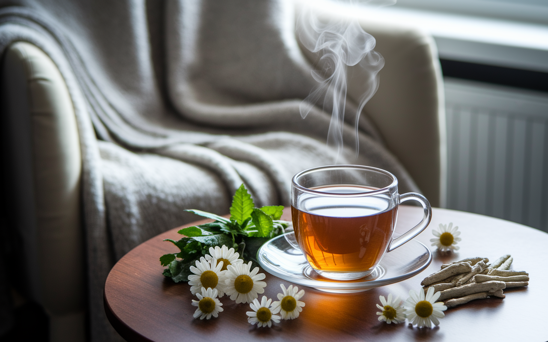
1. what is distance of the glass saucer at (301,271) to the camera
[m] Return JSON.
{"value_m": 0.649}
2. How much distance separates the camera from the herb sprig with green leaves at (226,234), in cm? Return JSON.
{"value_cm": 69.2}
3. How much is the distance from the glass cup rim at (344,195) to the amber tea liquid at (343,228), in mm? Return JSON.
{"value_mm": 31}
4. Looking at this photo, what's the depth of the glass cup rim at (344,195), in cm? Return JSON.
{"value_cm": 59.6}
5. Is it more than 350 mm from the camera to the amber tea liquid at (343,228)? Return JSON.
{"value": true}
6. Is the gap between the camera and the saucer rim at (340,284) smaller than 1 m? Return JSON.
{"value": true}
